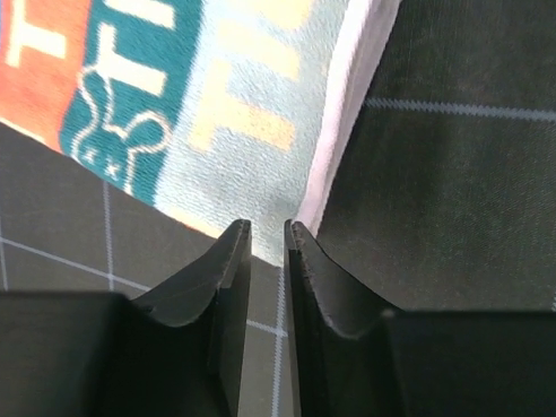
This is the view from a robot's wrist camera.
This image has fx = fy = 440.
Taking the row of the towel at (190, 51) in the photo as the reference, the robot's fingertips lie below it.
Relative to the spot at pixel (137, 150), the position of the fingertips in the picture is lower.
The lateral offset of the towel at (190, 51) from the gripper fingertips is 0.029 m to the left.
